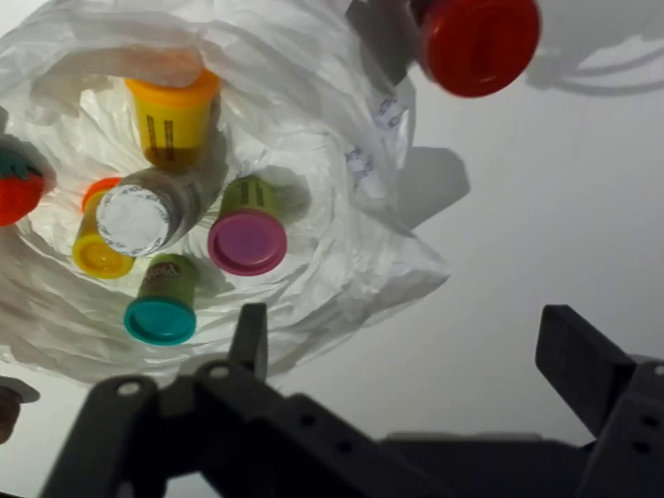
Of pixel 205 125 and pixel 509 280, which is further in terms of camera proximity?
pixel 509 280

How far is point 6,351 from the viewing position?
1.047ft

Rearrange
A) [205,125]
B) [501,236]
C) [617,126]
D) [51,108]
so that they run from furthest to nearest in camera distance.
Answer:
[501,236] → [617,126] → [205,125] → [51,108]

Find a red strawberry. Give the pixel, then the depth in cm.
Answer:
(1,191), 29.5 cm

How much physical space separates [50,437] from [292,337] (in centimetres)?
35.5

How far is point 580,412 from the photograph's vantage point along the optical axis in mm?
138

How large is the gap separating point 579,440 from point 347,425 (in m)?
0.677

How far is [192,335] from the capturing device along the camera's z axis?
40.7cm

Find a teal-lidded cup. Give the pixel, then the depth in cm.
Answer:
[160,321], 36.2 cm

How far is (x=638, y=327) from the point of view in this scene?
511mm

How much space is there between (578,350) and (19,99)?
26.7cm

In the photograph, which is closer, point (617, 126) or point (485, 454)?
point (485, 454)

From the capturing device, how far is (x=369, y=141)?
29.2cm

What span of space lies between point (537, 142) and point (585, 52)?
0.063 meters

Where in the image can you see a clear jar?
[132, 220]

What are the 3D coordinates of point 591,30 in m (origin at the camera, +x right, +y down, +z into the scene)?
(0.154, -0.130, 0.311)

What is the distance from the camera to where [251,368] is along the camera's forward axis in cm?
12.5

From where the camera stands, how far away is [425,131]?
344 mm

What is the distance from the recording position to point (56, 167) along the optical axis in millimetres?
325

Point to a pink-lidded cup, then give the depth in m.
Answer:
(247,241), 0.321 m

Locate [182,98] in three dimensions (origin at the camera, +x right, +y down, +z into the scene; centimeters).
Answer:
(-7.8, -7.9, 26.3)
